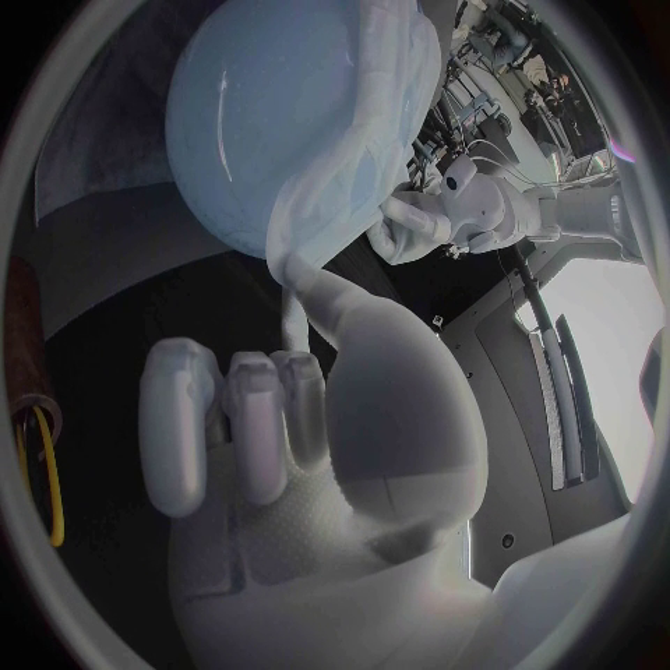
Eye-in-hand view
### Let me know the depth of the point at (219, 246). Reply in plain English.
The estimated depth of the point at (219, 246) from the camera is 10.9 in.

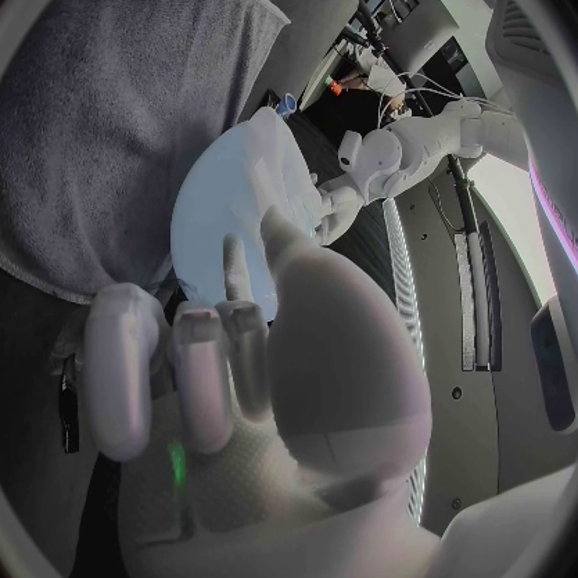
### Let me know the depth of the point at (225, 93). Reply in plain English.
The estimated depth of the point at (225, 93) from the camera is 5.5 in.

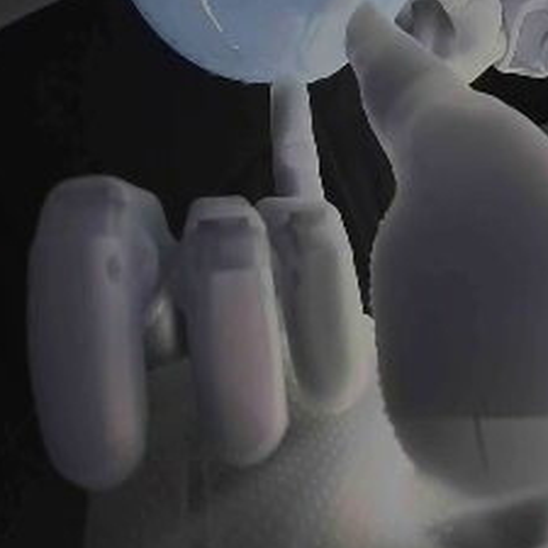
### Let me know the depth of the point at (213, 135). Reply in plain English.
The estimated depth of the point at (213, 135) from the camera is 28.9 in.

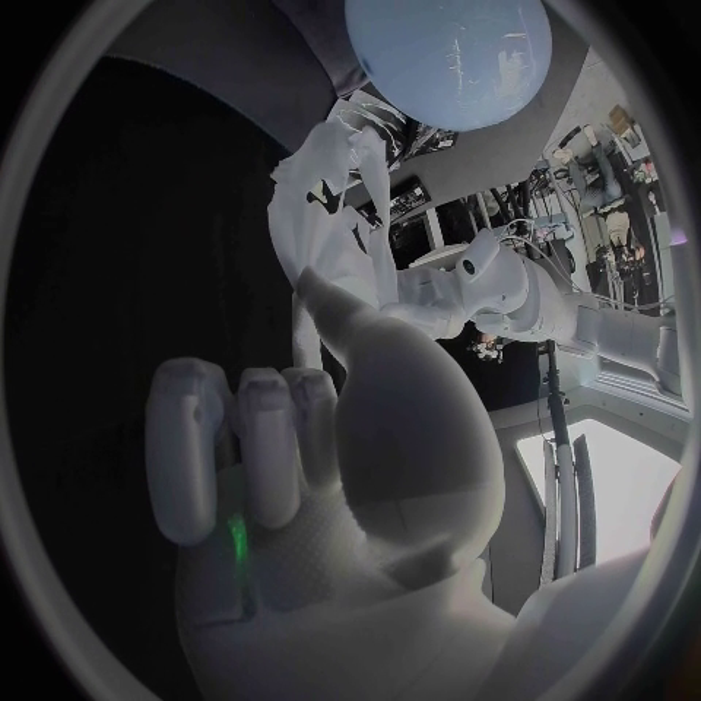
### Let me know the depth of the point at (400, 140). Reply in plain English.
The estimated depth of the point at (400, 140) from the camera is 11.2 in.

